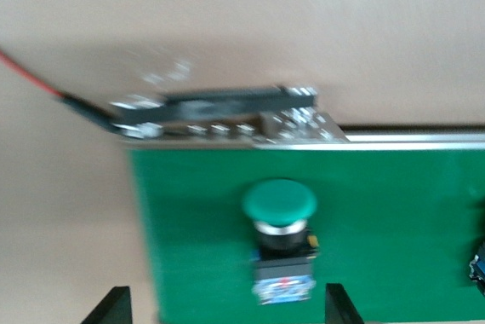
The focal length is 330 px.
Horizontally, the green button at (277, 202) is offset from the gripper to the right.
Measured along the approach axis, the fingertips are short of the green button at (277, 202) by 3 centimetres.
